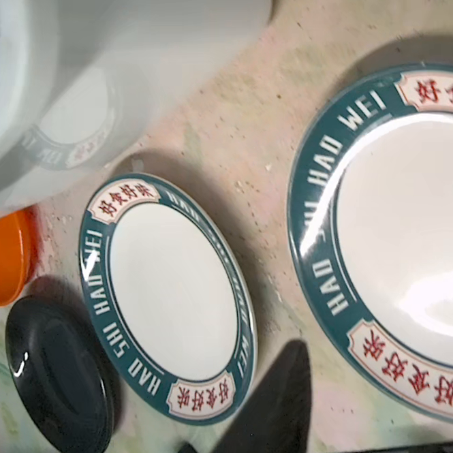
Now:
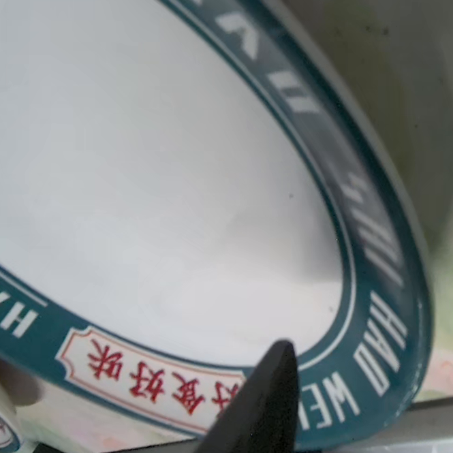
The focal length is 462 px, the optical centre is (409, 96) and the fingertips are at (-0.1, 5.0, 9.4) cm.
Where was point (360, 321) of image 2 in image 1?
out of view
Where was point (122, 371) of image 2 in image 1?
[381, 355]
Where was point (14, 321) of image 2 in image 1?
[335, 304]
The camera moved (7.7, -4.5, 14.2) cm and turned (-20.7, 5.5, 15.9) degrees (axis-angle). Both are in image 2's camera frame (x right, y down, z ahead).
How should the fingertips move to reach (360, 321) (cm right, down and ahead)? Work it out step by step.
Same point in image 1: out of view, so can't triangulate
Depth ≈ 10.7 cm
Right of the camera ≈ -1.2 cm
Down from the camera ≈ 4.9 cm
From the fingertips = (right, down, depth) − fingertips = (-1.2, 4.9, 10.7) − (-0.1, 5.0, 9.4) = (-1.1, -0.1, 1.3) cm
If I closed now, would that point be between the fingertips? maybe
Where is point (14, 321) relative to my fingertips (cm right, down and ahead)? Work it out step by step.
Same point in image 1: (335, 304)
Lens distortion: small
Without the rotation = (335, 304) rotated by (20.7, -5.5, -15.9) degrees = (331, 145)
Disparity in x = 331 − 14 = 317 px
Pixels from centre = 331 − 409 = -78 px
Depth = (focal length × move right − pixels from centre × move ahead) ÷ disparity = (462 × 7.7 − (-78) × 14.2) ÷ 317 = (3557.4 − (-1107.6)) ÷ 317 = 4665 ÷ 317 = 14.7 cm
Right of the camera ≈ -12.7 cm
Down from the camera ≈ 6.7 cm
From the fingertips = (right, down, depth) − fingertips = (-12.7, 6.7, 14.7) − (-0.1, 5.0, 9.4) = (-12.6, 1.7, 5.3) cm
If I closed now, would that point be between the fingertips? no
